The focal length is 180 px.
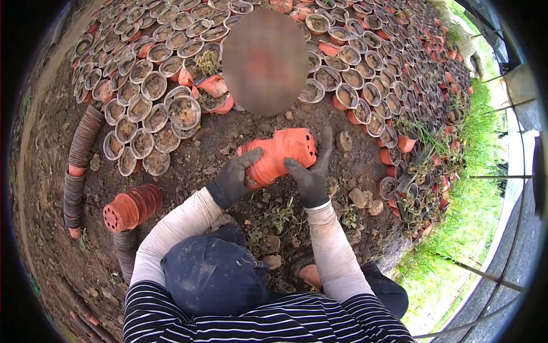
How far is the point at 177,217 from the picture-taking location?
0.280m

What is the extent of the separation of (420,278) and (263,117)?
1.425 meters

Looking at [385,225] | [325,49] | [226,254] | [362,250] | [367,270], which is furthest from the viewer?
[385,225]

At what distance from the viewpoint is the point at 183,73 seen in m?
0.425

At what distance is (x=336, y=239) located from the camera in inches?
13.31

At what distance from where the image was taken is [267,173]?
35.0 cm

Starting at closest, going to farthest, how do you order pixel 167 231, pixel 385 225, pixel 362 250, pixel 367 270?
pixel 167 231 → pixel 367 270 → pixel 362 250 → pixel 385 225

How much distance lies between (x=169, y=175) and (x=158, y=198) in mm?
89

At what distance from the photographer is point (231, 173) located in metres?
0.321

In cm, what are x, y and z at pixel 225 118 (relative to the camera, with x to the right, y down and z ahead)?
(-16.9, -18.8, 53.3)

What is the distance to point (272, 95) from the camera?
0.517 metres

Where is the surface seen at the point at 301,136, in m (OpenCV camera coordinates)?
(0.045, -0.073, 0.314)

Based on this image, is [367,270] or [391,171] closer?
[367,270]

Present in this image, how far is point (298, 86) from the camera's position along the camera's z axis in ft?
1.712

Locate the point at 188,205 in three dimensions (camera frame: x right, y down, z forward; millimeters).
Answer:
(-167, 55, 298)

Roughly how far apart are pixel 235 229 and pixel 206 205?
80 millimetres

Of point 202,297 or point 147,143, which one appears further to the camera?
point 147,143

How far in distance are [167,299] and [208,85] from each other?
49.9 cm

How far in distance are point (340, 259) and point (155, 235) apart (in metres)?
0.371

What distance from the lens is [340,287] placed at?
278 millimetres

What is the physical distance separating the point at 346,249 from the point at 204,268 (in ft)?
0.934

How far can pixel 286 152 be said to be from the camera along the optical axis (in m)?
0.320
